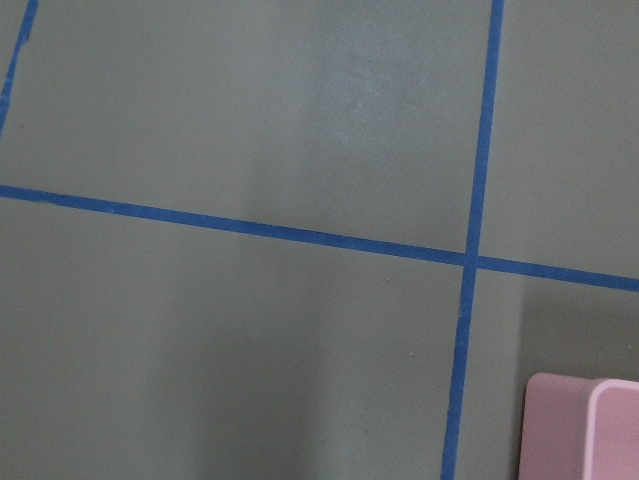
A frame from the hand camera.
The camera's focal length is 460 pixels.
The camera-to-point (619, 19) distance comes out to 39 centimeters.
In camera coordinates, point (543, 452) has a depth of 30 centimeters.
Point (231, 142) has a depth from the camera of 38 centimeters.
